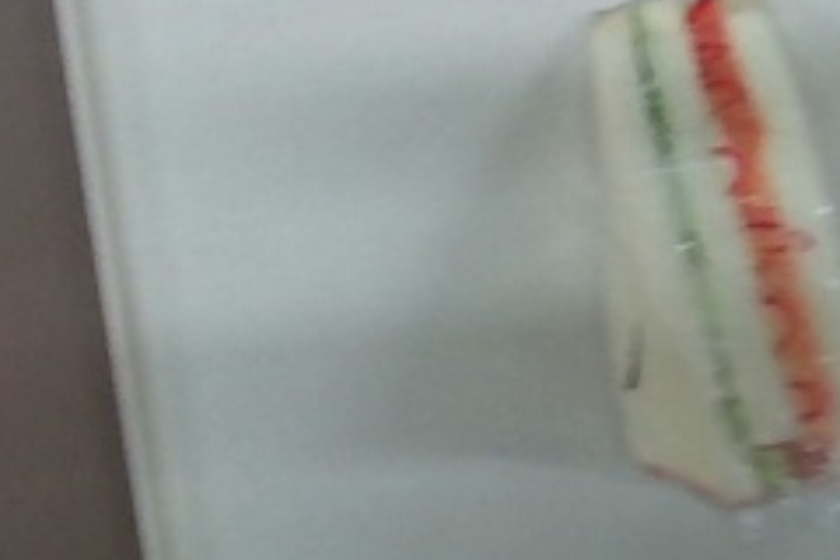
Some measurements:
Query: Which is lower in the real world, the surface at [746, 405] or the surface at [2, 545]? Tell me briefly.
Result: The surface at [2, 545] is lower.
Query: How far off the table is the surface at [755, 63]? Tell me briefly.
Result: Its height is 0.9in.
